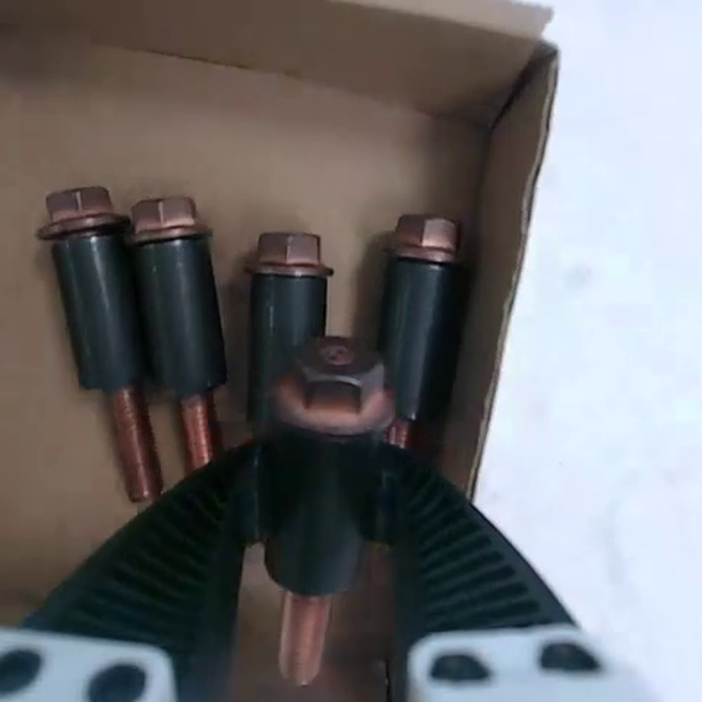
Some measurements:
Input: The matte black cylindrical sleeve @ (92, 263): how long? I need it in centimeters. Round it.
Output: 4 cm.
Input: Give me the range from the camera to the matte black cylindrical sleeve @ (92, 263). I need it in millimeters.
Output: That's 152 mm.
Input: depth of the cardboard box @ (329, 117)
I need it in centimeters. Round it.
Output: Estimated at 16 cm.
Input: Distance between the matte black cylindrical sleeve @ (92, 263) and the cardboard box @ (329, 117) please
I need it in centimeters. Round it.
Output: ~7 cm
